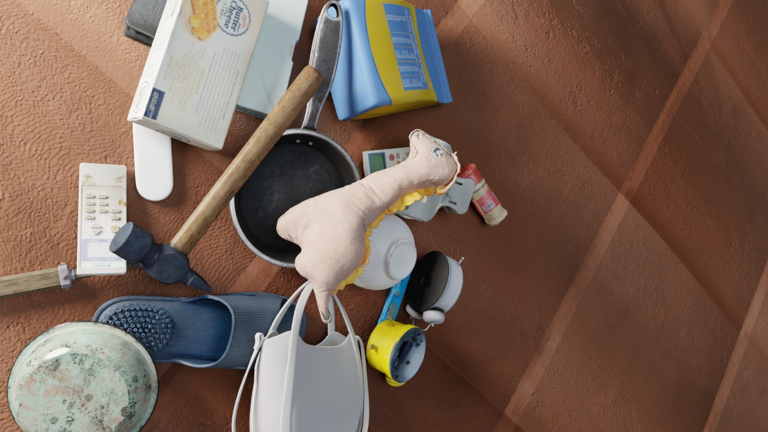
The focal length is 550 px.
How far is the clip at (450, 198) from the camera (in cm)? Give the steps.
Edge pixels: (447, 142), (407, 218)
Actual size ≈ 13.2 cm
Apparent size = √((447 - 407)² + (218 - 142)²) = 86 px
Distance from the camera = focal length · actual size / apparent size = 550 · 13.2 / 86 = 84.4 cm
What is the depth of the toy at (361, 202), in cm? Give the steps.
Edge pixels: (426, 132), (299, 274)
Actual size ≈ 25.4 cm
Apparent size = √((426 - 299)² + (274 - 132)²) = 191 px
Distance from the camera = focal length · actual size / apparent size = 550 · 25.4 / 191 = 73.1 cm
